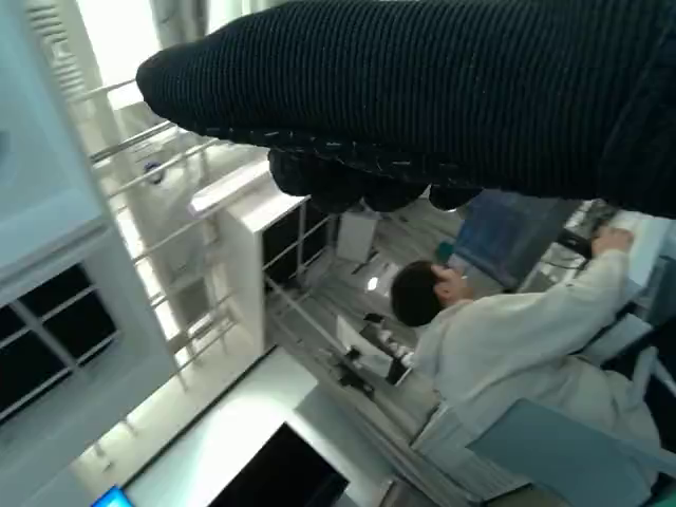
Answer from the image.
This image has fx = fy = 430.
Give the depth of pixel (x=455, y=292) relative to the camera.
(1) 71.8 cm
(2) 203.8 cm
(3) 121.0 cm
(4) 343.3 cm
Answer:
(3)
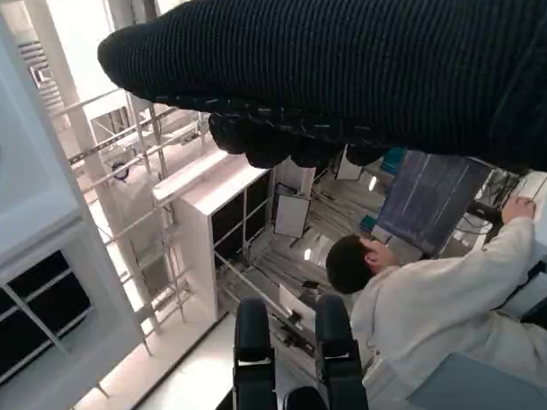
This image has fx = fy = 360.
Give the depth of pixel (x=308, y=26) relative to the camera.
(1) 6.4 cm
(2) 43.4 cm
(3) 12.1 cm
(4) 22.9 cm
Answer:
(1)
